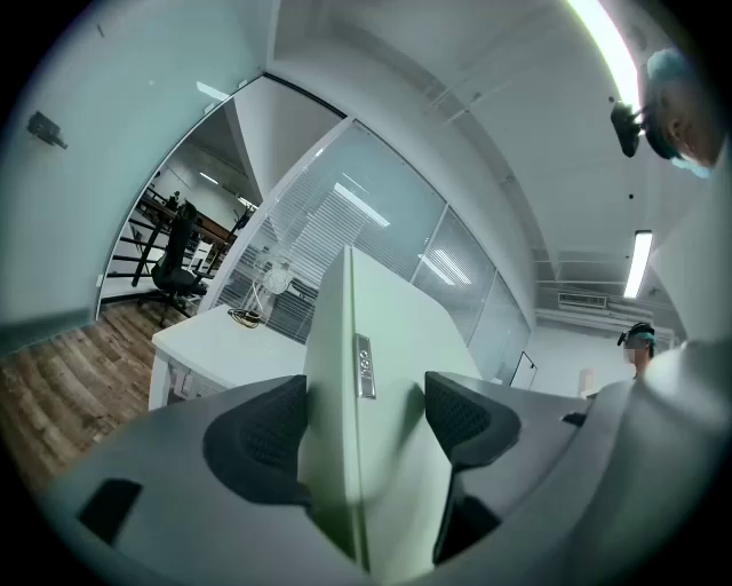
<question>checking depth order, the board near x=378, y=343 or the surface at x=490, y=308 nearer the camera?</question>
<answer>board near x=378, y=343</answer>
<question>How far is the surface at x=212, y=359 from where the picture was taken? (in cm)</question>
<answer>36.9</answer>
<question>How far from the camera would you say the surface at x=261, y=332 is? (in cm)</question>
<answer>76.7</answer>
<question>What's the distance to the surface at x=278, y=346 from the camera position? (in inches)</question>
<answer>29.6</answer>
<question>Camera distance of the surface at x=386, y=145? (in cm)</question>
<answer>107.2</answer>
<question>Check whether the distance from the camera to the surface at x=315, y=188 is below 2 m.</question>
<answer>Yes</answer>
